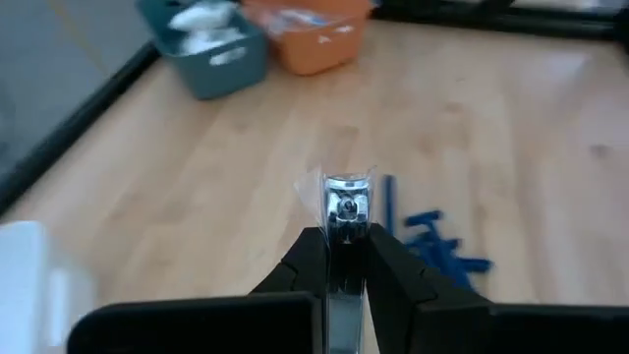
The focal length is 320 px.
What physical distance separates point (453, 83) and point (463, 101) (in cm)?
4.3

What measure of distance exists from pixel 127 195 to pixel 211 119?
143 mm

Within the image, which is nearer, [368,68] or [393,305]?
[393,305]

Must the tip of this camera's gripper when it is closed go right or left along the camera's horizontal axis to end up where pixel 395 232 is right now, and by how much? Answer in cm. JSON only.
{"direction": "right", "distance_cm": 6.9}

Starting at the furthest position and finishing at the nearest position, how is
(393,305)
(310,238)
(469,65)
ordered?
(469,65) > (310,238) > (393,305)

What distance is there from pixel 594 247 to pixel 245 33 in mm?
496

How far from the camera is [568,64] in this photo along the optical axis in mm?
489

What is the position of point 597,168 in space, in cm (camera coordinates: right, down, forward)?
(32.2, -1.4, 36.3)

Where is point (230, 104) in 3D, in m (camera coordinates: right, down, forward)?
(-0.122, -0.107, 0.448)

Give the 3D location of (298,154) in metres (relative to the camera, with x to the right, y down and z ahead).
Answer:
(-0.023, -0.031, 0.388)

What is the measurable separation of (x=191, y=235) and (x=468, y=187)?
0.30 meters

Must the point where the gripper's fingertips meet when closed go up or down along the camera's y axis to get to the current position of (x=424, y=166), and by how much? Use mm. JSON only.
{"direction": "up", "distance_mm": 36}

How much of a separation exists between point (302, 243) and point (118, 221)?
324 mm

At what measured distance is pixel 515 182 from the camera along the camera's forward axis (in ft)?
1.16

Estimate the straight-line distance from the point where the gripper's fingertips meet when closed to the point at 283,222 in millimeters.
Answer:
228

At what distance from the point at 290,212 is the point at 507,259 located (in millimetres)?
217

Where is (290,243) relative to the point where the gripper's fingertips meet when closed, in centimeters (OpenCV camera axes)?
(-3.7, 4.3, 20.8)

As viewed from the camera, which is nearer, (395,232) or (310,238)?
(310,238)

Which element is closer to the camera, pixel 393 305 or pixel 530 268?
pixel 393 305

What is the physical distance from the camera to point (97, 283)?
29.6cm

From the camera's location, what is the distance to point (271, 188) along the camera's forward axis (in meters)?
0.36

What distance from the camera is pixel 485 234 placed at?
1.038ft

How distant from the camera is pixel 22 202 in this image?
355mm

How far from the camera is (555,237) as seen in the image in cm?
31.2

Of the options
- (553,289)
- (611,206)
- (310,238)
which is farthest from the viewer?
(611,206)

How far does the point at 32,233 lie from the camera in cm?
23.9

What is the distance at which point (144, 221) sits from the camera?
1.101ft
